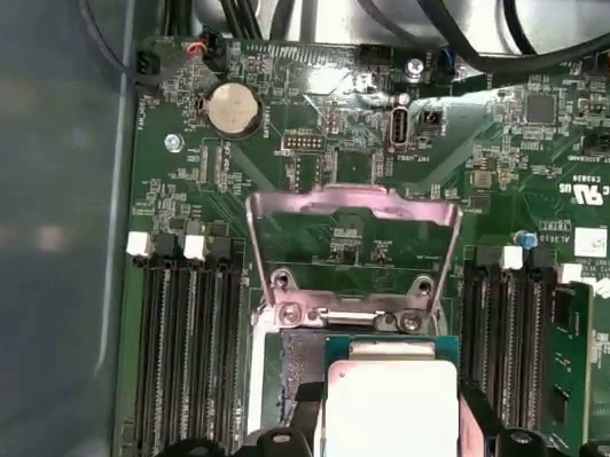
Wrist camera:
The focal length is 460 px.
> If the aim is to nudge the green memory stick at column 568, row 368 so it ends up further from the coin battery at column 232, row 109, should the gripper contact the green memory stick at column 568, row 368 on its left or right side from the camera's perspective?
left
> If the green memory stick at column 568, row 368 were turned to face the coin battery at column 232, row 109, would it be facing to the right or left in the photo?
left
